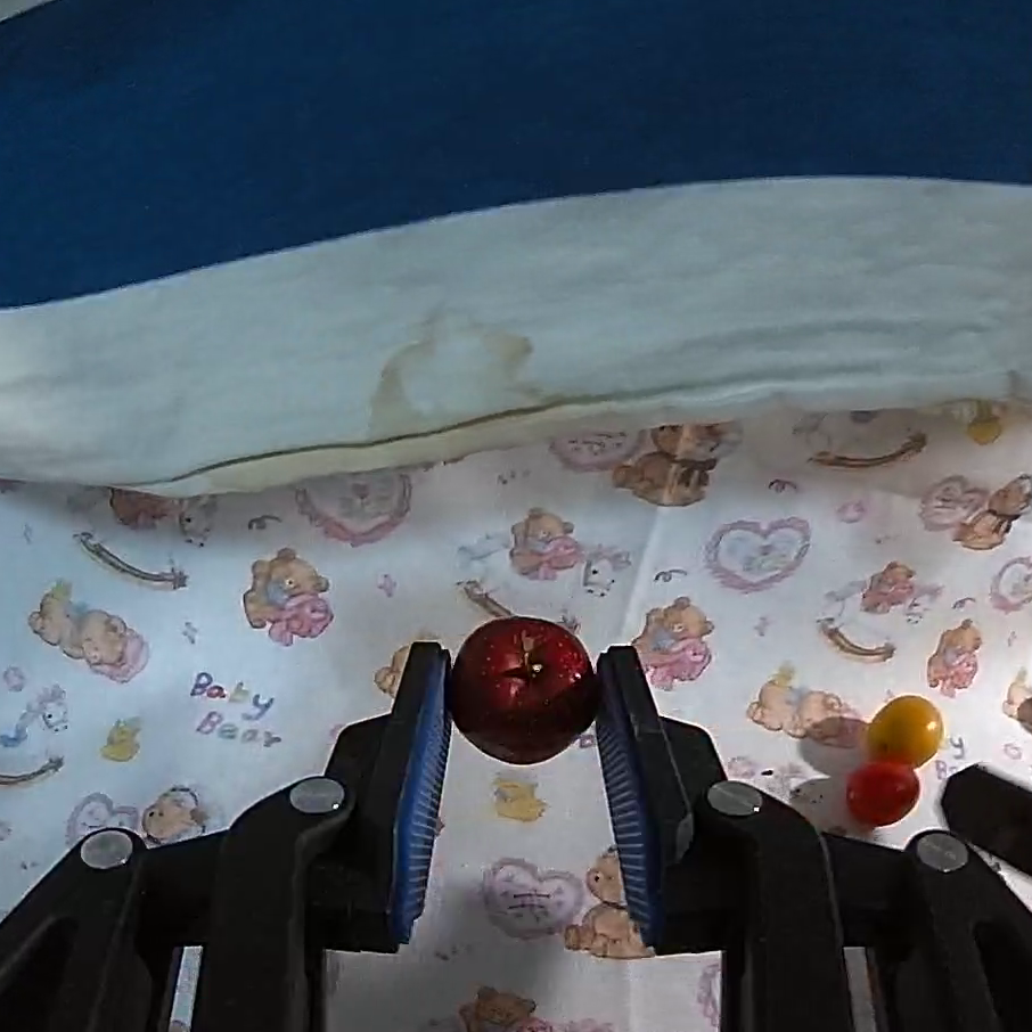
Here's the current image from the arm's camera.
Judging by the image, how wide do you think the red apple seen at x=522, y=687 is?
Just about 2.6 cm.
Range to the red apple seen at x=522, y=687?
It's roughly 11.1 cm from the lens.
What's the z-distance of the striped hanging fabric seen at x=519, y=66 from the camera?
Estimated at 10.2 cm.
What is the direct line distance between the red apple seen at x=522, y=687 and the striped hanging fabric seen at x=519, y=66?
About 10.3 cm.
